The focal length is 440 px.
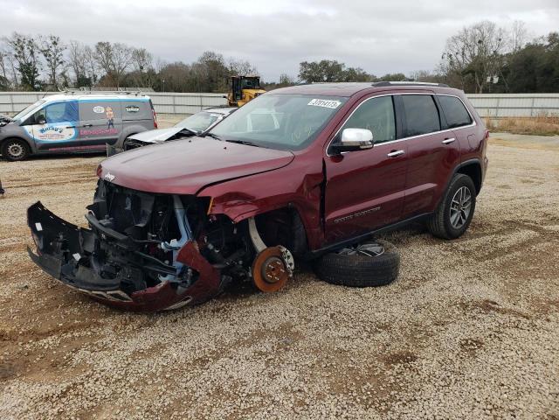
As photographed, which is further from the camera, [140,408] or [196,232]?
[196,232]

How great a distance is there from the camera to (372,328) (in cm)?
354

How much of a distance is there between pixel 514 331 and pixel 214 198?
2.61m

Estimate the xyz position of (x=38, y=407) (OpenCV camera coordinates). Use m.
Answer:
(-1.45, 1.18, 2.64)

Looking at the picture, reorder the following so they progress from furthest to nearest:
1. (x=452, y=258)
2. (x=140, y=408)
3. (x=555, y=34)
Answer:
(x=555, y=34)
(x=452, y=258)
(x=140, y=408)

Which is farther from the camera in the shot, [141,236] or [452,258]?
[452,258]

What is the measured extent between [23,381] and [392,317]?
2.78 m

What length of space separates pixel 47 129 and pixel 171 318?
35.8ft

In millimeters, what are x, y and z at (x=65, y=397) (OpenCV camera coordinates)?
(-1324, 1162, 2725)

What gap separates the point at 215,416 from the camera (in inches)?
102

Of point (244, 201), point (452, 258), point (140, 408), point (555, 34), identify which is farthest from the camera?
point (555, 34)

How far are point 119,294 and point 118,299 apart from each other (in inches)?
4.5

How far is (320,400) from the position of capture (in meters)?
2.73

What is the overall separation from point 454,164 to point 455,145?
22 centimetres

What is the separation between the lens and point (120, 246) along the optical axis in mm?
3314

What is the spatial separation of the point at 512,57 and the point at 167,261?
65531 millimetres

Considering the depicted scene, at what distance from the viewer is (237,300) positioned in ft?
13.0

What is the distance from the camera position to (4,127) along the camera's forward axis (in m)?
12.1

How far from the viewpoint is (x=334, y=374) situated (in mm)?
2977

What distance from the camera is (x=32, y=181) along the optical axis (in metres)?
9.48

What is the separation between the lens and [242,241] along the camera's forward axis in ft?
12.0

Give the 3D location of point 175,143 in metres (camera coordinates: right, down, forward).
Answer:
(-1.04, -0.67, 4.39)
